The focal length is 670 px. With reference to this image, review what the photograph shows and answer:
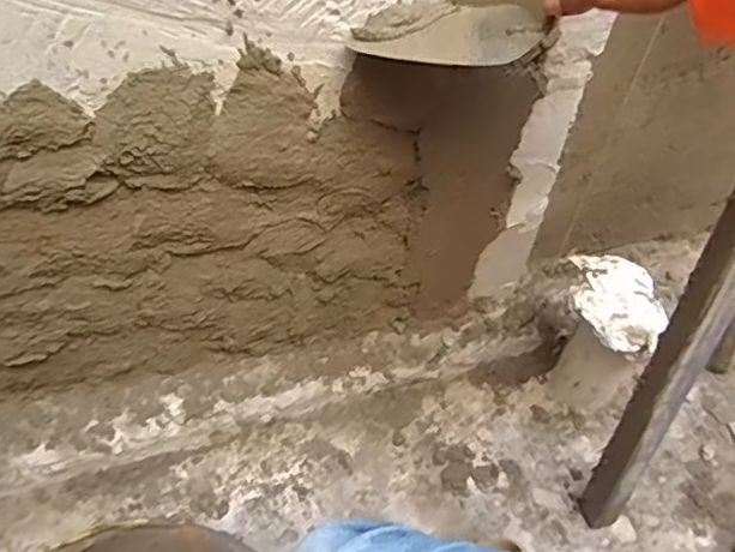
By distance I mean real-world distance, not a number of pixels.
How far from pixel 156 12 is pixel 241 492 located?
0.59 meters

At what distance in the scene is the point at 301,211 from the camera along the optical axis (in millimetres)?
728

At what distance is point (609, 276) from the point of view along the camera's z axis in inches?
34.04

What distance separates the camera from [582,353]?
2.963 ft

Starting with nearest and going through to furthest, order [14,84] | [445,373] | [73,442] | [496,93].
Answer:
1. [14,84]
2. [496,93]
3. [73,442]
4. [445,373]

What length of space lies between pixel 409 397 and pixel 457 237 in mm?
263

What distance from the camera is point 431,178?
74.7cm

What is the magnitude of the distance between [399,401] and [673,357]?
39.8 centimetres

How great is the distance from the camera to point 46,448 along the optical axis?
0.81m

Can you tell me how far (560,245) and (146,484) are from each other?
2.247 feet

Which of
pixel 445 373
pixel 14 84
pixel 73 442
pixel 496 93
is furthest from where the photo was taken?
pixel 445 373

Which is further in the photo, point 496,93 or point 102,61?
point 496,93

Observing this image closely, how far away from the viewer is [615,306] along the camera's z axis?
82.8cm

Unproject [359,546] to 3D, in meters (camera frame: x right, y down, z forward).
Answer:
(-0.005, 0.163, 0.406)

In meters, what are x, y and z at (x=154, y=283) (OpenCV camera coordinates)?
(-0.236, 0.009, 0.745)

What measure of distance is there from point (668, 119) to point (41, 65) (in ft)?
2.51

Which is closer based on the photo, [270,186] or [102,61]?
[102,61]

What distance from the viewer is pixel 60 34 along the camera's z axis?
51.8 cm

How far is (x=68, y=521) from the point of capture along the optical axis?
82.8cm

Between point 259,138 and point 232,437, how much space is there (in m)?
0.45

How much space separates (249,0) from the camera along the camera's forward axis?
21.27 inches

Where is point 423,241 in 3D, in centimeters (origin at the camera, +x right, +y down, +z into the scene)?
(6.9, -4.2, 82.8)

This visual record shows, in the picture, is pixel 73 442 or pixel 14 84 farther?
pixel 73 442
